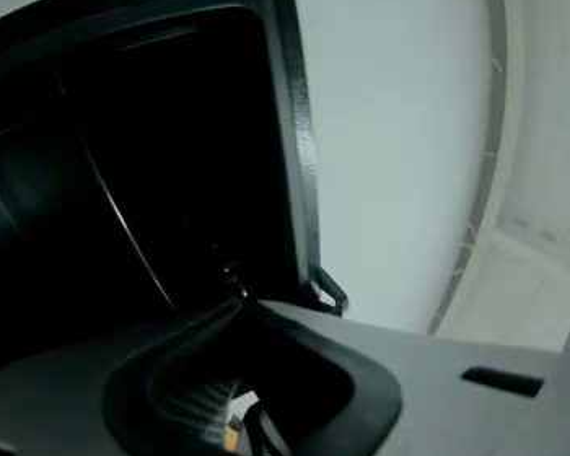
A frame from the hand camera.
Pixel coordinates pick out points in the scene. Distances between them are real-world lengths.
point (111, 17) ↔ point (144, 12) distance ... 19 mm
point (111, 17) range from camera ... 85 mm
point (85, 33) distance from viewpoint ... 82 mm
